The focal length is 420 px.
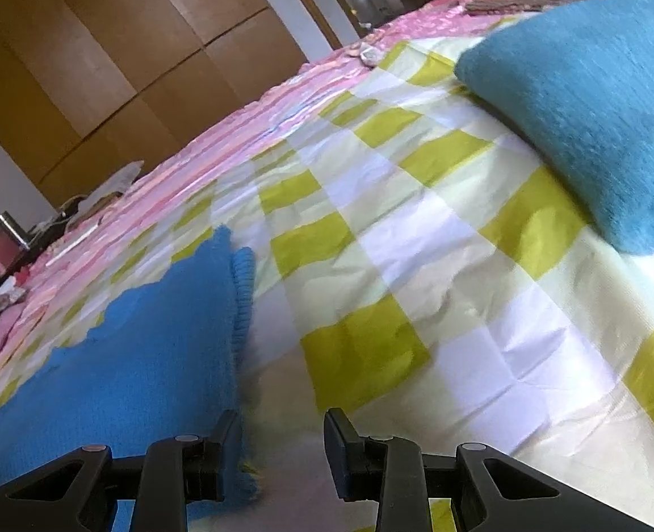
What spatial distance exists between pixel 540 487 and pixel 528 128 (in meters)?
0.20

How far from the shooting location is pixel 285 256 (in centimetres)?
29.4

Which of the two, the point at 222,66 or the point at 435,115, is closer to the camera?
the point at 435,115

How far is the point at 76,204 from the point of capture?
5.511 feet

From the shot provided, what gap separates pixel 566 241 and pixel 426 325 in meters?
0.08

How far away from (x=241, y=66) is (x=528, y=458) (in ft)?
7.70

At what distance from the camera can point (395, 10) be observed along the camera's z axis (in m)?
4.79

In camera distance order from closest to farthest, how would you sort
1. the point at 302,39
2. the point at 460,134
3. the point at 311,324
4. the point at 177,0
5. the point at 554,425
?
1. the point at 554,425
2. the point at 311,324
3. the point at 460,134
4. the point at 177,0
5. the point at 302,39

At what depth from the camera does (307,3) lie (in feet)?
7.93

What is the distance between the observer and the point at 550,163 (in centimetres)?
20.5

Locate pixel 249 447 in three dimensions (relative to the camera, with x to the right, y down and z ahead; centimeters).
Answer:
(-3.5, 8.3, 18.1)

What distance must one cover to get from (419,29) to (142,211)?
0.72 metres

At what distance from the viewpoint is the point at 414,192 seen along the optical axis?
27.4cm

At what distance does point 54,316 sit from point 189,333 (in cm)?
50.3

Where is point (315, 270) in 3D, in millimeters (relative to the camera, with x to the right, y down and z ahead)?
(-7, 3, 266)

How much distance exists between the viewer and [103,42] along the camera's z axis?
1841 millimetres

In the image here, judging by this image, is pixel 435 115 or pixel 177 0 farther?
pixel 177 0

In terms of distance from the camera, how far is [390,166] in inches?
12.59

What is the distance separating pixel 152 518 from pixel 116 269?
0.56 meters

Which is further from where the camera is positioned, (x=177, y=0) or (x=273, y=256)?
(x=177, y=0)

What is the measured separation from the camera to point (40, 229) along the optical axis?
1586 millimetres

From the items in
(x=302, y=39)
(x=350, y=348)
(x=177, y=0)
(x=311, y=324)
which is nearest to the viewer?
(x=350, y=348)

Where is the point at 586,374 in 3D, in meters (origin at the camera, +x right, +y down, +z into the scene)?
(0.093, 0.035, 0.126)
